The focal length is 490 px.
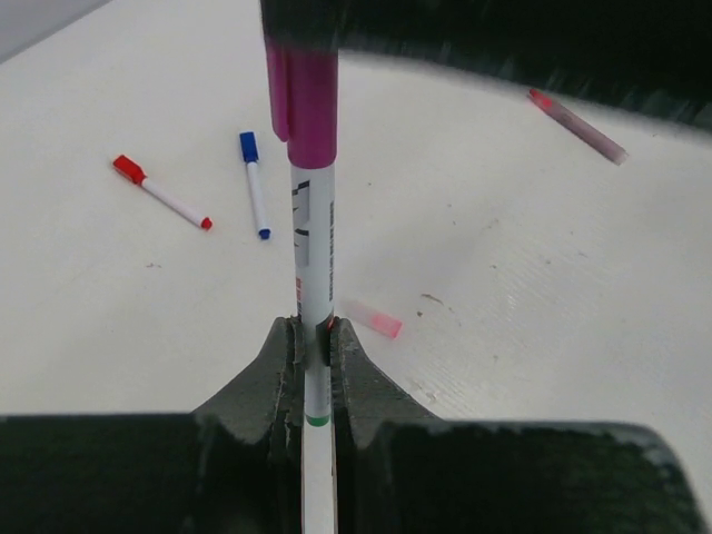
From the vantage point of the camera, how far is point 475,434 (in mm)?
39

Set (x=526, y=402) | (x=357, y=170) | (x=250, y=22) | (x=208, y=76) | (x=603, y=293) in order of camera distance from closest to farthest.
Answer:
(x=526, y=402), (x=603, y=293), (x=357, y=170), (x=208, y=76), (x=250, y=22)

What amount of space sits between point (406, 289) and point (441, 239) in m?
0.053

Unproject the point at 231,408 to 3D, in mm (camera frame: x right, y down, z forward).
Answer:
(-22, 25, 84)

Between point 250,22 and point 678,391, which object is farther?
point 250,22

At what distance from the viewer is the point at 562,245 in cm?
39.1

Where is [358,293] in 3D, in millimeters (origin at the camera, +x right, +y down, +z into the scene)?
(2, 20, 362)

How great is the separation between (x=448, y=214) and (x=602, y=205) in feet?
0.425

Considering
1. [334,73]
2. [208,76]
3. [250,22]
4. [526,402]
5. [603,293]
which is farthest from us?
[250,22]

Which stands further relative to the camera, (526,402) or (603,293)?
(603,293)

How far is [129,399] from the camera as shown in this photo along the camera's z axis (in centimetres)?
31.7

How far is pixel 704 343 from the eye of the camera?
1.183 feet

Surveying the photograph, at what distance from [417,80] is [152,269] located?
298 mm

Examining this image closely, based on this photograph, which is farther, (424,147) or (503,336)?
(424,147)

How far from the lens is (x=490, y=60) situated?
6.9 centimetres

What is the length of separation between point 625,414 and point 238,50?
0.457 m

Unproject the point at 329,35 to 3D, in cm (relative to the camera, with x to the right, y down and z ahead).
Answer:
(-0.4, -3.6, 7.6)

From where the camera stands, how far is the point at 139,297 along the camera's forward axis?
1.150ft

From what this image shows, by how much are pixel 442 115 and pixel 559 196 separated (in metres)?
0.126

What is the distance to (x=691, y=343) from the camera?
36.0 cm

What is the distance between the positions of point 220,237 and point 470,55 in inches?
13.06

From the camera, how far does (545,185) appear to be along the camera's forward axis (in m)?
0.417

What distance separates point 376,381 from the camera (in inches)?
3.91
